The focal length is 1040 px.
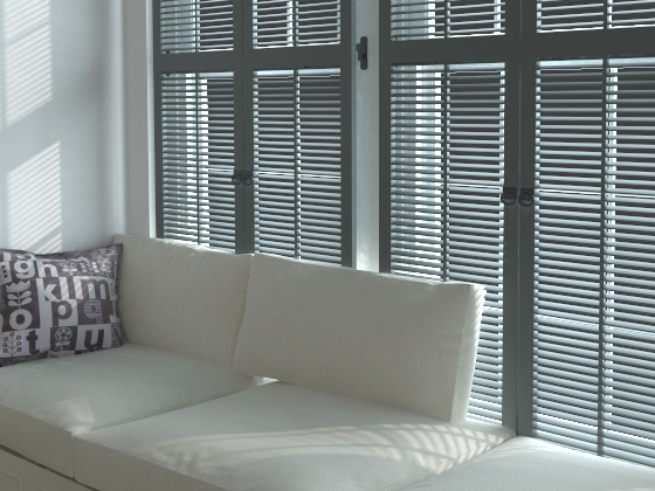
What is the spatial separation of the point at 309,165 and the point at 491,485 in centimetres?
114

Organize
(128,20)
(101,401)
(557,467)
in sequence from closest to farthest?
(557,467)
(101,401)
(128,20)

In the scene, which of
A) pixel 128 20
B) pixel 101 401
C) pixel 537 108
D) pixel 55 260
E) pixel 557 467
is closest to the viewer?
pixel 557 467

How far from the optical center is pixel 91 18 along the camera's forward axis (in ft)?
11.1

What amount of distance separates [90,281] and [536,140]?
1.52 meters

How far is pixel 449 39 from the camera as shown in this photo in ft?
8.50

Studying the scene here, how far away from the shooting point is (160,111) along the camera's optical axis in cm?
338

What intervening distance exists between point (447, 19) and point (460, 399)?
3.09 ft

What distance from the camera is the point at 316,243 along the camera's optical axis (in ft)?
9.75

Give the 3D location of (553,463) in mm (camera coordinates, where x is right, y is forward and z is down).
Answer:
(482, 2283, 464)

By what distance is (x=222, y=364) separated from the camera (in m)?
3.08

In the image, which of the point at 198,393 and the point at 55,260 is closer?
the point at 198,393

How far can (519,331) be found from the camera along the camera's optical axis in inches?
101

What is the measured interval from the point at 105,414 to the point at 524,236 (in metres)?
1.14

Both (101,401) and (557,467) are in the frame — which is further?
(101,401)

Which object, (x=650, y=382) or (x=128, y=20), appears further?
(x=128, y=20)

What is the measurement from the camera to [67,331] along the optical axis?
10.4 feet

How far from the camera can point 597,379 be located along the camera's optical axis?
8.02 ft

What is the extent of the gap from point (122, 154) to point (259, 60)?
74 centimetres

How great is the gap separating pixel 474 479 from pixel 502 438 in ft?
1.20

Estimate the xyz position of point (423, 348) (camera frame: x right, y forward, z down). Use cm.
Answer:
(24, 259, 25)

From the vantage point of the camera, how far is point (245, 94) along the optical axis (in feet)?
10.2

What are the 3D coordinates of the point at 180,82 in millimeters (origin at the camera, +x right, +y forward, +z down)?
(-488, 3403, -542)
